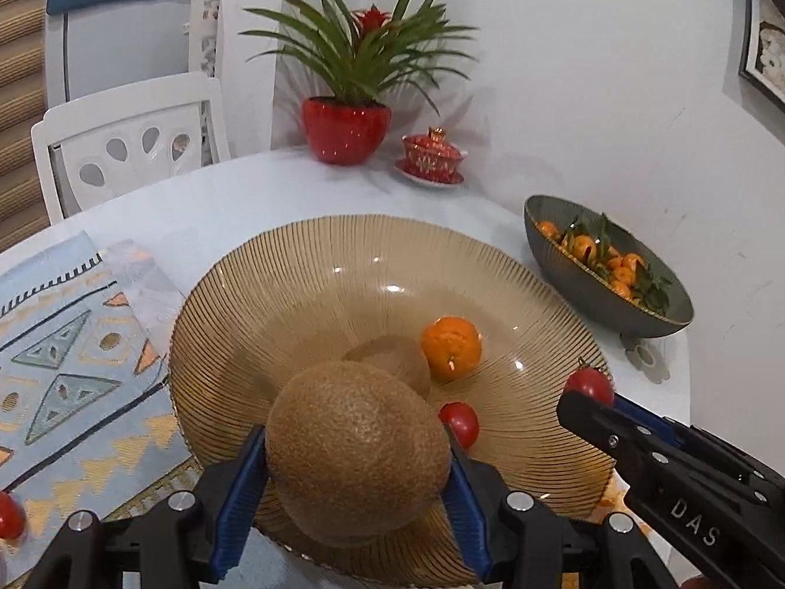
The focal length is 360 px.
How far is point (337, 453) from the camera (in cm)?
8.5
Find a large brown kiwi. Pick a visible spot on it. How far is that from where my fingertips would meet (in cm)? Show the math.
Where the fingertips would meet: at (349, 437), depth ~ 13.1 cm
Large brown kiwi: at (356, 453), depth ~ 8.4 cm
Forward = object depth - fingertip depth = 8.4 - 13.1 = -4.7 cm
Right of the fingertips ~ 0.2 cm
Down from the fingertips ~ -0.8 cm
Straight-line distance = sqrt(forward**2 + right**2 + down**2) = sqrt((-4.7)**2 + 0.2**2 + (-0.8)**2) = 4.8 cm
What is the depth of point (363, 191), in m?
0.510
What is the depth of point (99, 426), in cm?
18.8
